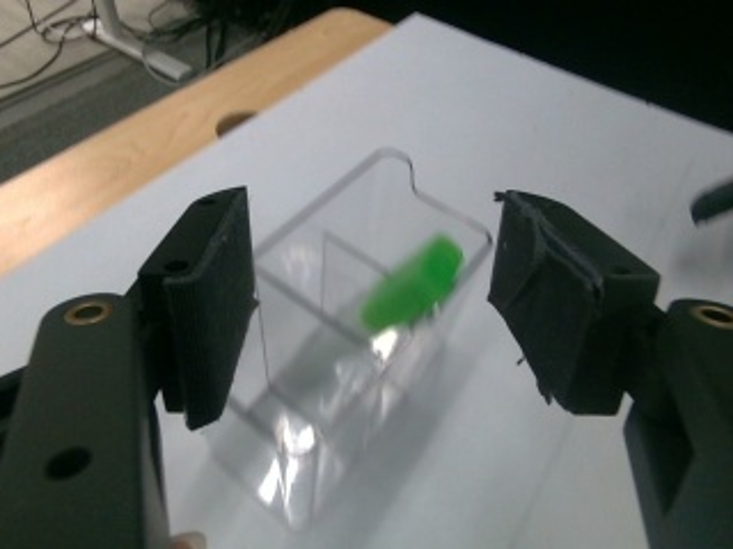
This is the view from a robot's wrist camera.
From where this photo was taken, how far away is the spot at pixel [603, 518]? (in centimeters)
22.6 centimeters
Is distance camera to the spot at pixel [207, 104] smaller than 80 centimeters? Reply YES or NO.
YES
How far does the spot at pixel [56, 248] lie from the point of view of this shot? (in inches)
11.7 inches
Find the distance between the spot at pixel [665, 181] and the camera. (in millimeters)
391 millimeters
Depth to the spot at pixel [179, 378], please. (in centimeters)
8.5 centimeters
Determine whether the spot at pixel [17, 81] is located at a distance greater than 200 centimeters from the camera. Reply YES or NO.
NO
